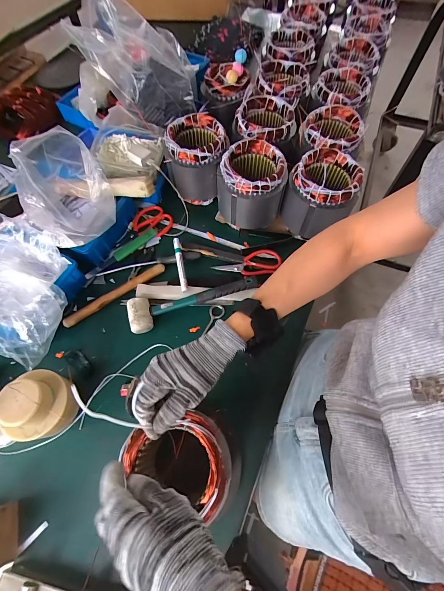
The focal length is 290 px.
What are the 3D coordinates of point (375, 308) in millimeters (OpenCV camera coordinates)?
(783, 66, 1461)

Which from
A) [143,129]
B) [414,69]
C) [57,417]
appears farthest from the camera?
[414,69]

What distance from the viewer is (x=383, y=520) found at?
250 mm

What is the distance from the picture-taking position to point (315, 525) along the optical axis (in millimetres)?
417

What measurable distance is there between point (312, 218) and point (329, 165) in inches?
4.97

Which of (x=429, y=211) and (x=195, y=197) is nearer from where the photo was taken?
(x=429, y=211)

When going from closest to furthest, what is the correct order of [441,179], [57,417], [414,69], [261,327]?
1. [441,179]
2. [261,327]
3. [57,417]
4. [414,69]

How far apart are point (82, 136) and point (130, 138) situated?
200 mm

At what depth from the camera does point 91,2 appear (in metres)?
0.581

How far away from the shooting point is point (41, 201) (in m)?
0.505

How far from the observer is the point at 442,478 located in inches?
6.70

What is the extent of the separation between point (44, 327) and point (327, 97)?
85.4cm

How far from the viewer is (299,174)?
1.918ft

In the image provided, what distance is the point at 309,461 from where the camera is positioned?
0.395m

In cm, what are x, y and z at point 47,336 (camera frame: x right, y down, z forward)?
(-32.7, 7.7, 53.8)

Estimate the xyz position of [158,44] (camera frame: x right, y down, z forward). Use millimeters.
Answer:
(-141, -561, 642)

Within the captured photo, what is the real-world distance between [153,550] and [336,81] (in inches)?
40.43

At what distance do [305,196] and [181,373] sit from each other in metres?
0.467

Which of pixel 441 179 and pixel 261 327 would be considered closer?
pixel 441 179

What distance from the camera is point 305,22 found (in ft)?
3.042

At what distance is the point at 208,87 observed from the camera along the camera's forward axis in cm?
76.1

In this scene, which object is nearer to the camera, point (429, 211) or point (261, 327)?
point (429, 211)

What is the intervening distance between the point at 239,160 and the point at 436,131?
1.922 ft
